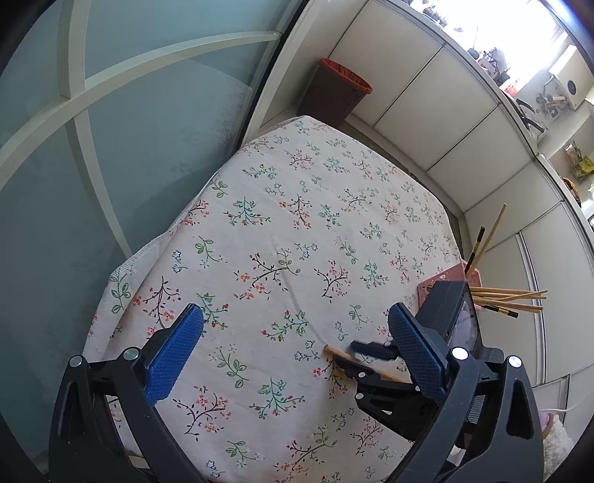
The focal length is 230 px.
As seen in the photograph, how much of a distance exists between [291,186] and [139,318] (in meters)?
0.272

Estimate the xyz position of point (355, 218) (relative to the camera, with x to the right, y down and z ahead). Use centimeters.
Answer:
(9.6, -4.0, 37.0)

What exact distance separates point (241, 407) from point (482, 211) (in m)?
1.494

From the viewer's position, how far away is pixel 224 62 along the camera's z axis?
6.41 inches

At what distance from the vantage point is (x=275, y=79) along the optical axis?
0.946 ft

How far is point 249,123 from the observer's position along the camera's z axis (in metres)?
0.327

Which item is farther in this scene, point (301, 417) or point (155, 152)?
point (301, 417)

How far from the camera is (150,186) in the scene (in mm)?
182

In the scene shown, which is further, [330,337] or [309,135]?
[309,135]

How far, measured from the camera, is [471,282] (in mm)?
314

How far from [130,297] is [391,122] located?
4.202 feet

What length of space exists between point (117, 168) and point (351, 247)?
1.002 ft

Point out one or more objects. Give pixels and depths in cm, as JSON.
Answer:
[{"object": "floral tabletop", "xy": [297, 208], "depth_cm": 32.4}]

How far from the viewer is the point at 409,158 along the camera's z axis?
1138mm

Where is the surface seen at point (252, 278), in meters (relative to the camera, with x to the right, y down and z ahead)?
(-0.049, 0.040, 0.248)

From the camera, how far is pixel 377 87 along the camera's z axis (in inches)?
35.50

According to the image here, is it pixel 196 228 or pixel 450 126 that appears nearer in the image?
pixel 196 228

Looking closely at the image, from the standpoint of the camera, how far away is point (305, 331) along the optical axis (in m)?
0.245
